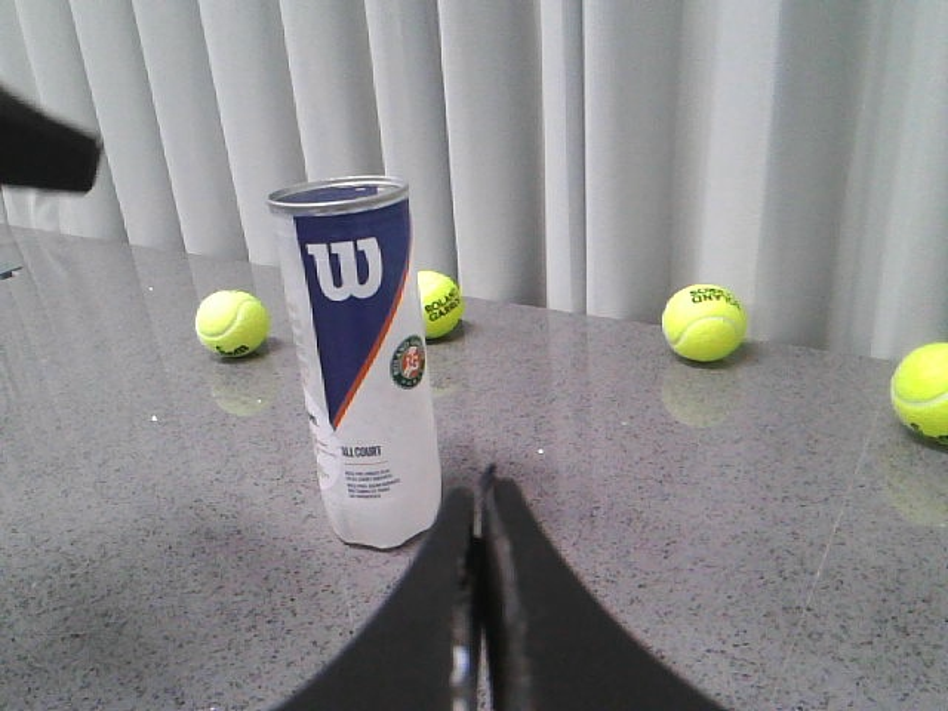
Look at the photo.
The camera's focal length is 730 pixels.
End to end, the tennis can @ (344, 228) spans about 0.210 meters.
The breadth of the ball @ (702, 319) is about 0.066 meters.
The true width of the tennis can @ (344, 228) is 0.067 meters.
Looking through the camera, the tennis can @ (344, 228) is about 0.344 meters away.
